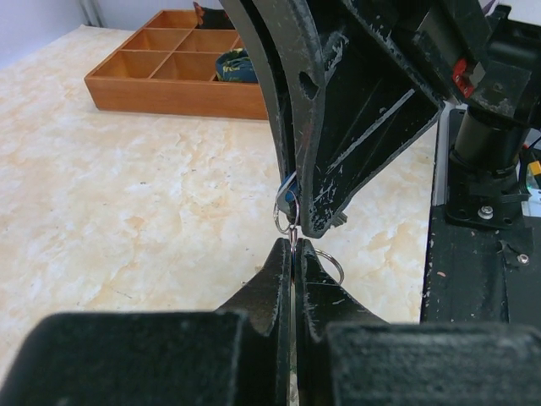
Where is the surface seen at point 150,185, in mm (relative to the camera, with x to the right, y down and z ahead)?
(-131, -19, 410)

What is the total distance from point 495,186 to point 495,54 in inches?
5.29

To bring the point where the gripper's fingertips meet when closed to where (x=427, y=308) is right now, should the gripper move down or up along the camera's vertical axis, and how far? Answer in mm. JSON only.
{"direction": "down", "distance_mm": 65}

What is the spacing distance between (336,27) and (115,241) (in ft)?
1.031

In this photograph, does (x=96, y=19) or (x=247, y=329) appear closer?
(x=247, y=329)

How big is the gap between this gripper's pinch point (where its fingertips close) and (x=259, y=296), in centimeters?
6.1

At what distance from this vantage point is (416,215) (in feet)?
1.157

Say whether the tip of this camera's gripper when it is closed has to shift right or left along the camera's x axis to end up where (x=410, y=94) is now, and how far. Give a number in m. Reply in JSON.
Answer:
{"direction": "right", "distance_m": 0.041}

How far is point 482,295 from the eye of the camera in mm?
285

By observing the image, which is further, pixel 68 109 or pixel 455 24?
pixel 68 109

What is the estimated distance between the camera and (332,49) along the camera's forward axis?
106 mm

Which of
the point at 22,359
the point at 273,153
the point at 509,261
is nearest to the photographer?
the point at 22,359

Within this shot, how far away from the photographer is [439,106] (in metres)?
0.141

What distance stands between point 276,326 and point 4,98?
0.667m

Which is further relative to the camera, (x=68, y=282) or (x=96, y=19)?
(x=96, y=19)

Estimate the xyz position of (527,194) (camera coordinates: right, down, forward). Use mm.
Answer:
(252, -9, 339)

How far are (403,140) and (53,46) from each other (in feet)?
2.503

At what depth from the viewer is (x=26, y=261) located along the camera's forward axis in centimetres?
34.8

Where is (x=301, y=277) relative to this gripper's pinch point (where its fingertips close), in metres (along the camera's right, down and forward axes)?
(-0.001, 0.002, -0.046)

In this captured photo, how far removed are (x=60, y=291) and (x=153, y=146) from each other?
0.662 ft

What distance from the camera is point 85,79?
0.492 m

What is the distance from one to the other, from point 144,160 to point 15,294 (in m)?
0.188

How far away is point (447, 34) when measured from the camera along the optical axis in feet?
0.367

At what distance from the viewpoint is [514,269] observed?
11.62 inches

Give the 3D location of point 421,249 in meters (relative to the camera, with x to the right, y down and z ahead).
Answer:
(0.138, 0.042, 0.324)

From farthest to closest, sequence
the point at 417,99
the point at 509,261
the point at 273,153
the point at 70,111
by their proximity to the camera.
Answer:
the point at 70,111
the point at 273,153
the point at 509,261
the point at 417,99

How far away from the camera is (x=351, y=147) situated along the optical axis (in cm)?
14.2
